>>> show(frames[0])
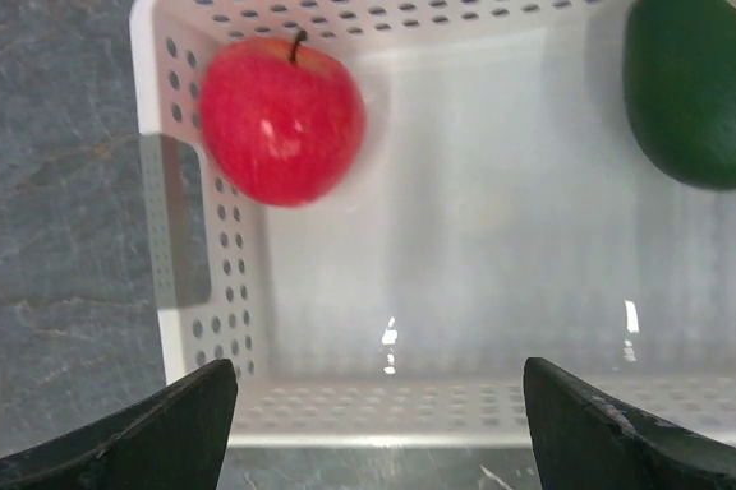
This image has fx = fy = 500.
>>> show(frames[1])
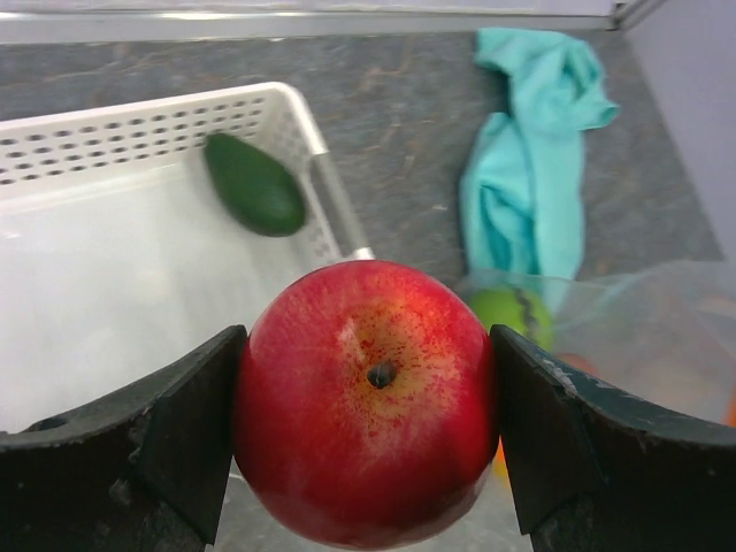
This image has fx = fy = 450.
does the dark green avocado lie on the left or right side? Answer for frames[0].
Right.
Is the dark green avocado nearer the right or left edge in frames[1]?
Left.
